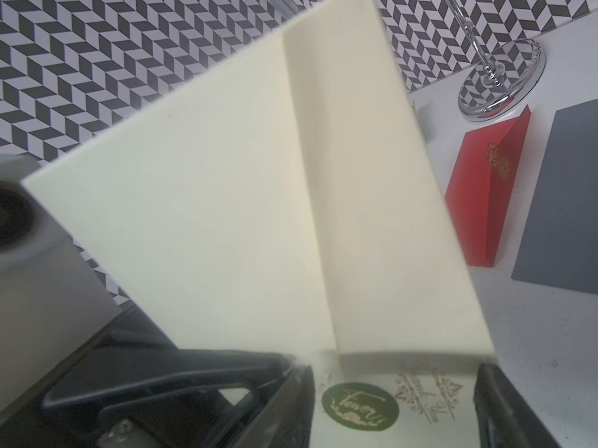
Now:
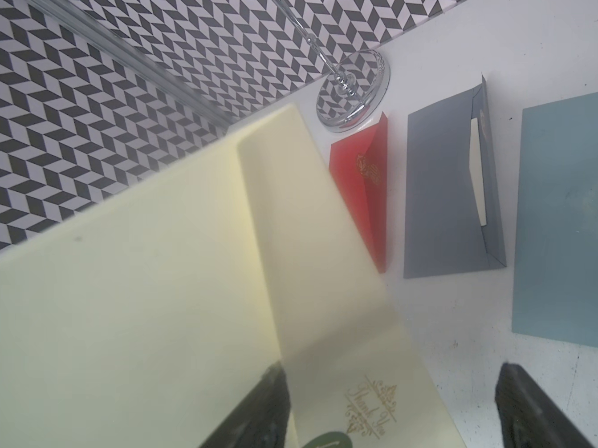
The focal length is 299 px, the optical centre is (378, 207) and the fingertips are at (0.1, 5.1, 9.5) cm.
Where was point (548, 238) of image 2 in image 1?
out of view
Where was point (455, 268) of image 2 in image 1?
[574, 285]
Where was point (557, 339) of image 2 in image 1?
out of view
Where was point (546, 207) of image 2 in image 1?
out of view
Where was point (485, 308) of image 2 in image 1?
out of view
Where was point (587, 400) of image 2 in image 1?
out of view
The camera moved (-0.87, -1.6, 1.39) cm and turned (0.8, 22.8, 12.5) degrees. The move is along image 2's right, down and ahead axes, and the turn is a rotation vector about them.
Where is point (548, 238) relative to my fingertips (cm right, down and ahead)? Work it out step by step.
In image 1: out of view, so can't triangulate
Depth by eye: about 26.5 cm
Right of the camera: about 15.0 cm
Down from the camera: about 2.5 cm
Offset = (right, down, depth) - fingertips = (15.0, 2.5, 26.5) - (0.1, 5.1, 9.5) = (14.9, -2.6, 17.0) cm
Between the fingers? no
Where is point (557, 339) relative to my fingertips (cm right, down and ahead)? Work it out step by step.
In image 1: out of view, so can't triangulate
Depth by eye: about 23.4 cm
Right of the camera: about 13.9 cm
Down from the camera: about 9.6 cm
Offset = (right, down, depth) - fingertips = (13.9, 9.6, 23.4) - (0.1, 5.1, 9.5) = (13.8, 4.5, 13.9) cm
Between the fingers? no
